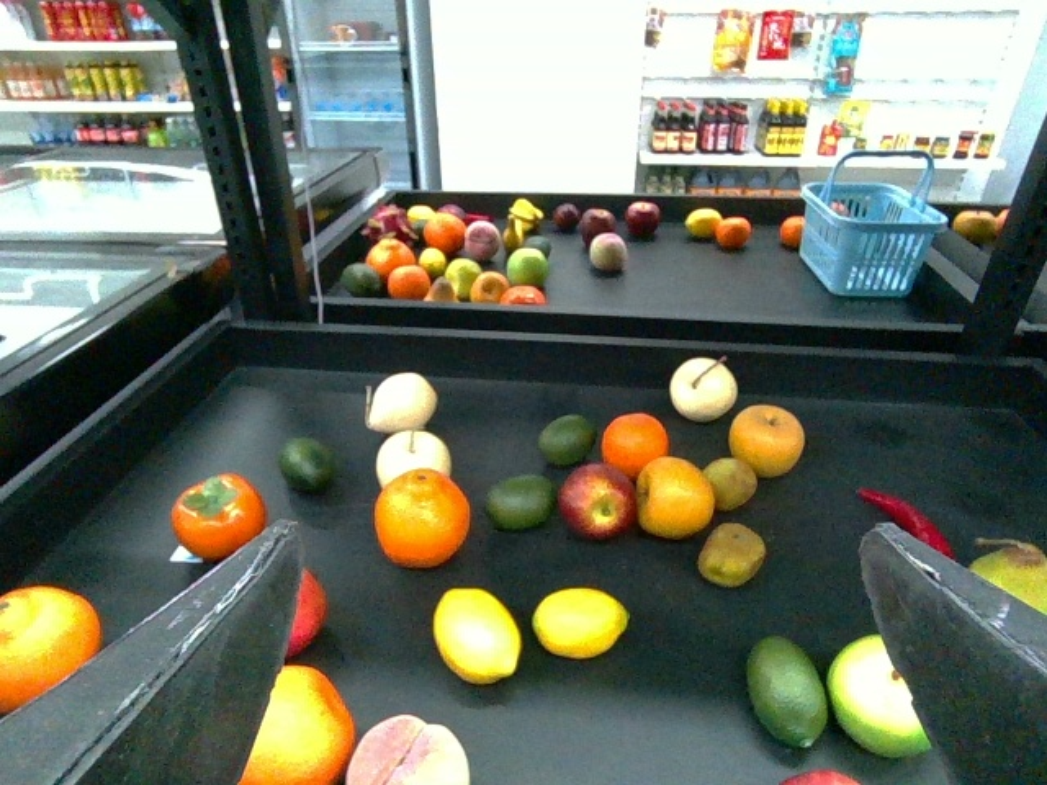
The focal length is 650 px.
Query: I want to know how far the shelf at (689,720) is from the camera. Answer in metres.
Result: Roughly 0.525 m.
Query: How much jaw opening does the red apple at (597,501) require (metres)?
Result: Roughly 0.080 m.
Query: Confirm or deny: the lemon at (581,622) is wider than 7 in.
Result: No.
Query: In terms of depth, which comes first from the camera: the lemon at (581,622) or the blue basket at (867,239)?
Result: The lemon.
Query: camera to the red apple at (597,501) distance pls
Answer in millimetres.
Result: Roughly 669 mm.
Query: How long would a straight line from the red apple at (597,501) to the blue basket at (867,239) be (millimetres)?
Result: Roughly 1028 mm.
